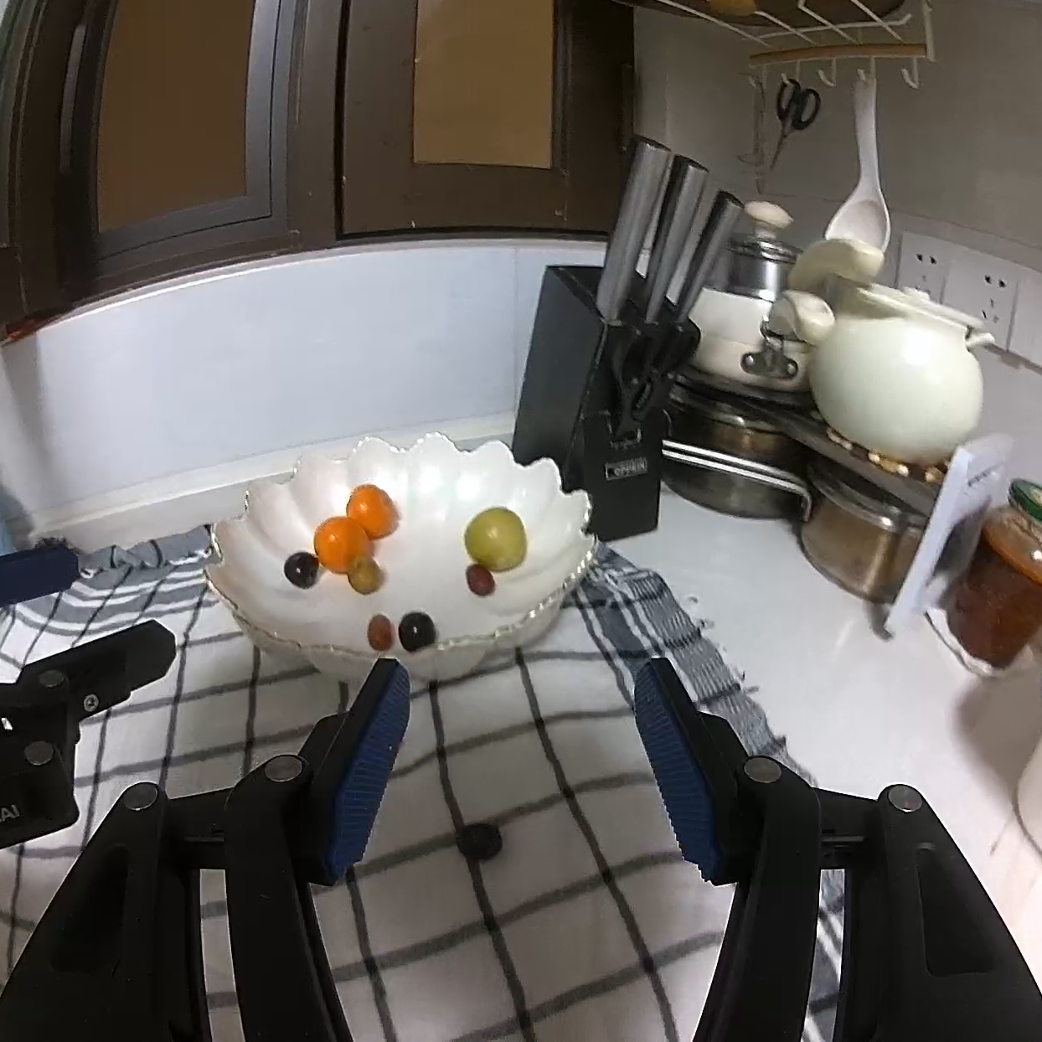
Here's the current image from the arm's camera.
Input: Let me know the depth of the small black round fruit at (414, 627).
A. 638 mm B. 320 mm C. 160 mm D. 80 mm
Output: B
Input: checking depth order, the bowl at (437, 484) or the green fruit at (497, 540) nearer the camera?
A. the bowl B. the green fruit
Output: B
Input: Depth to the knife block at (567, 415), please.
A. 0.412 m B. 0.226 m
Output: A
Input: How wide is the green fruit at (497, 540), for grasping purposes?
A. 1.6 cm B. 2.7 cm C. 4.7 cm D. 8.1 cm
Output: C
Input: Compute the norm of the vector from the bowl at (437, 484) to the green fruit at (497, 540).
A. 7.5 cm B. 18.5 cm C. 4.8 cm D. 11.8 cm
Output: D
